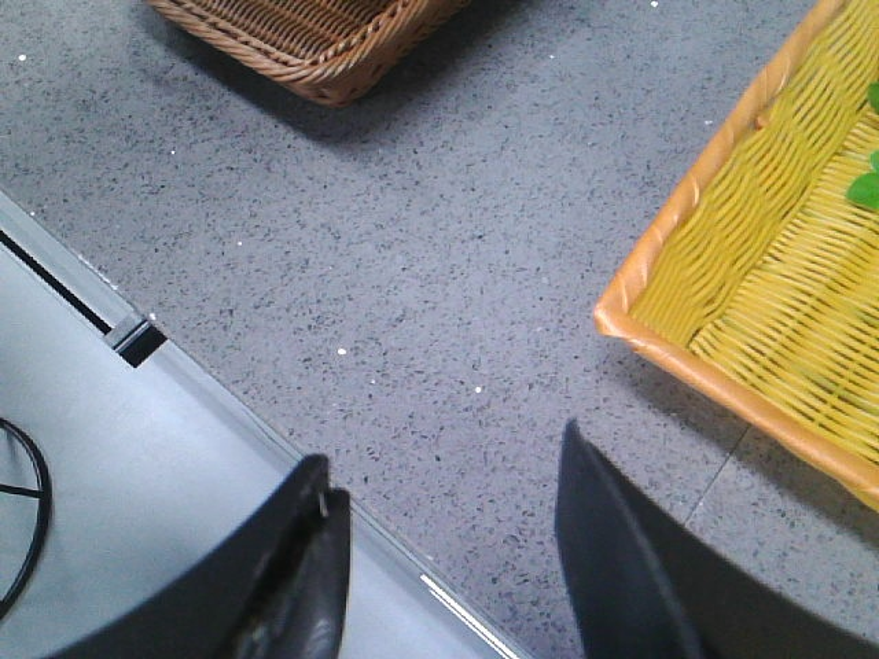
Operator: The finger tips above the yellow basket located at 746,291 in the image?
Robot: no
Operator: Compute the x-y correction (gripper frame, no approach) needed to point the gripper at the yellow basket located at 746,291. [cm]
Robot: 14.9 to the right, 3.7 down
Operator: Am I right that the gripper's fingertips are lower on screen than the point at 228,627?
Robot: no
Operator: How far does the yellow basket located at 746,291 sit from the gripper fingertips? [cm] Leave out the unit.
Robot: 27.0
